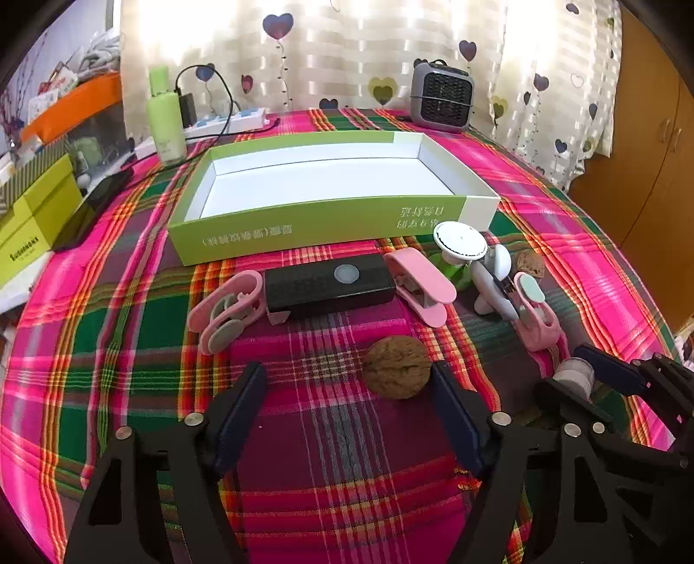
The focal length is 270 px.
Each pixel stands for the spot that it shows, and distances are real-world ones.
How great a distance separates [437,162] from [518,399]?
240mm

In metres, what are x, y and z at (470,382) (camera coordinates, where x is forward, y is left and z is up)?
(0.120, -0.063, -0.044)

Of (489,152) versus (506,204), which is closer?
(506,204)

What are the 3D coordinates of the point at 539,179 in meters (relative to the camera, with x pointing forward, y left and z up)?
(0.314, -0.306, 0.184)

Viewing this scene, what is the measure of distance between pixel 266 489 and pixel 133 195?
346 millimetres

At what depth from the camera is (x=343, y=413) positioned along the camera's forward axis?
0.362 feet

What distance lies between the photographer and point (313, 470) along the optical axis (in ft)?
0.31

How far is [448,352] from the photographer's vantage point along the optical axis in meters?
0.13

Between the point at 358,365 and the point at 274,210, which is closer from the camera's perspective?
the point at 358,365

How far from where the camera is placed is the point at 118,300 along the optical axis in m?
0.14

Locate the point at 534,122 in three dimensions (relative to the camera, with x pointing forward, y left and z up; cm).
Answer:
(58.2, -62.4, 57.4)

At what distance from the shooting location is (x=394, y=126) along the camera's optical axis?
1.285ft

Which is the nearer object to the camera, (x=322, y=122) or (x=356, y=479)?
(x=356, y=479)

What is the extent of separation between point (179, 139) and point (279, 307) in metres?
0.34

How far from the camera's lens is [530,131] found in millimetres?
608

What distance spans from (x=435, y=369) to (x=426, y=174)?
228 mm

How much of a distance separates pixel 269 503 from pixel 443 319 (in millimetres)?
125

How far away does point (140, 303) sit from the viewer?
142mm

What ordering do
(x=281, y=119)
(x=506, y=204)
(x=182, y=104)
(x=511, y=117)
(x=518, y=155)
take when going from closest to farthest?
(x=506, y=204) → (x=182, y=104) → (x=281, y=119) → (x=511, y=117) → (x=518, y=155)

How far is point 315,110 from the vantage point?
1.486 feet

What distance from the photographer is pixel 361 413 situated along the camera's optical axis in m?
0.11

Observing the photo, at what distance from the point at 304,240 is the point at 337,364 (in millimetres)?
85

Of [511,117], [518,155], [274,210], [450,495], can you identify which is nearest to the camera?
[450,495]
